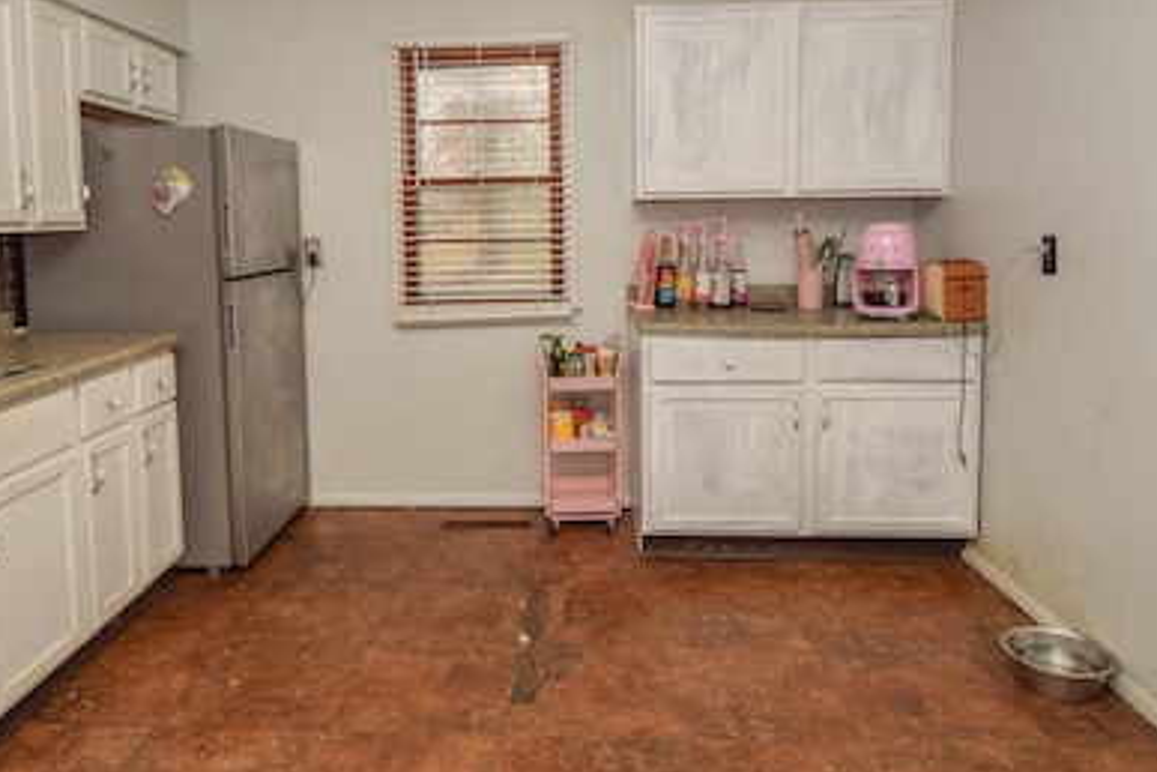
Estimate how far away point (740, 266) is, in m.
3.553
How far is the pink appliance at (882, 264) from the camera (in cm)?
317.8
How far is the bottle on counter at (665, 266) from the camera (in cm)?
350.1
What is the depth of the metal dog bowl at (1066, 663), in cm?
233.6
